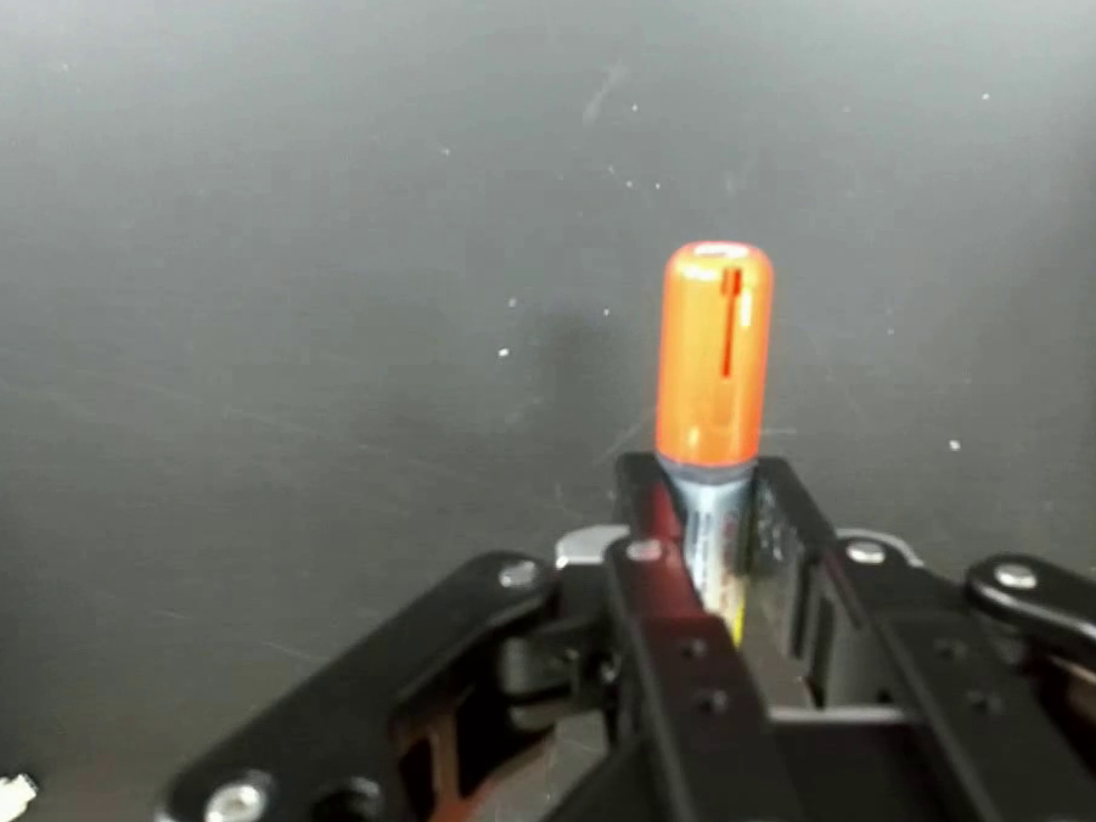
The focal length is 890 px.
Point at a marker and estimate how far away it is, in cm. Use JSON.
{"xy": [719, 271], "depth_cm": 14.7}
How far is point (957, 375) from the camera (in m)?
0.228
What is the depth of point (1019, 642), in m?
0.116
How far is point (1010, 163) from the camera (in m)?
0.213
